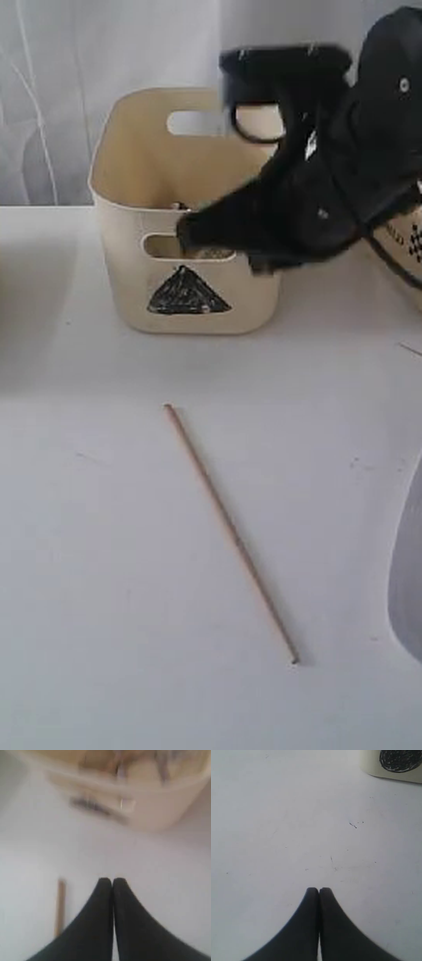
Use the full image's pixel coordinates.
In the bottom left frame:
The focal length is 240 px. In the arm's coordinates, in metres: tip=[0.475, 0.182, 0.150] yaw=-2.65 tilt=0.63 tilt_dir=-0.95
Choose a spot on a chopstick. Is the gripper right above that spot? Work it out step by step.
Chopstick: at (60, 907)
Where the gripper would land: (116, 904)
Offset right in the image ≈ -0.062 m
Offset up in the image ≈ -0.003 m
Image right, in the arm's axes = (cos(yaw), sin(yaw)) = (cos(-2.65), sin(-2.65)) = (-0.882, -0.472)
Image up, in the arm's axes = (-sin(yaw), cos(yaw)) = (0.472, -0.882)
Move = offset right · image right + offset up · image up = -0.062 · (-0.882, -0.472) + (-0.003) · (0.472, -0.882) = (0.053, 0.032) m
Target = tip + move = (0.475, 0.182) + (0.053, 0.032) = (0.528, 0.214) m
Distance to move = √(0.053² + 0.032²) = 0.062 m
Lined up (within 0.02 m)? 0.062 ≥ 0.02, so no
